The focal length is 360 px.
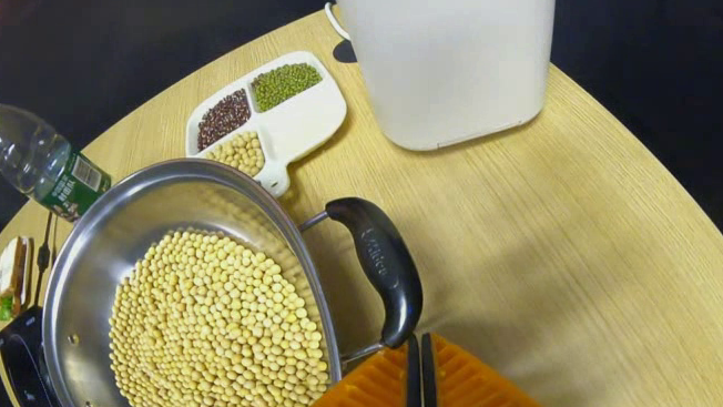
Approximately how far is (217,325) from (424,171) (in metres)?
0.177

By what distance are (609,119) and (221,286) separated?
0.979 feet

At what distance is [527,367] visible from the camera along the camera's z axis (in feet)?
0.479

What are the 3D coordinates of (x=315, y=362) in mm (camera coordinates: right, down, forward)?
(-27, 96, 173)

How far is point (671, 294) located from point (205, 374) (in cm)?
28.4

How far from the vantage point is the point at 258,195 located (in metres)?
0.183

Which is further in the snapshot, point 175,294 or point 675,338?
point 175,294

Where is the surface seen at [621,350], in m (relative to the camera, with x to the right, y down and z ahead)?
(0.128, 0.089, 0.130)

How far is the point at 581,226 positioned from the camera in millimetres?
172

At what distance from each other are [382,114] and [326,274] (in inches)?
4.46

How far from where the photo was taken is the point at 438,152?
22.8 cm

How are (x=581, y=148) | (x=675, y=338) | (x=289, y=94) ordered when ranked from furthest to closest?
(x=289, y=94) → (x=581, y=148) → (x=675, y=338)

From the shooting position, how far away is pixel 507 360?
15.2 centimetres

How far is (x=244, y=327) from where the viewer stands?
199mm

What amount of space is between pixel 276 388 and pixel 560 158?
0.766 feet

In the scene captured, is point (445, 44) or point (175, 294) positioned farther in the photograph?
point (175, 294)

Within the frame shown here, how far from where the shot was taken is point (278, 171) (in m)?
0.240

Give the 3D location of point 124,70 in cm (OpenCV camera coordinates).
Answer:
(-36.7, -21.4, 41.2)

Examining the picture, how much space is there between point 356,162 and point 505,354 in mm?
167

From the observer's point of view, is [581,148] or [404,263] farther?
[581,148]

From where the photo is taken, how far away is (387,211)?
0.217m

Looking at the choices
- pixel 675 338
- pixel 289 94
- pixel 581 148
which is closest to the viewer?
pixel 675 338

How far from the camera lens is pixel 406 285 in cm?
12.2
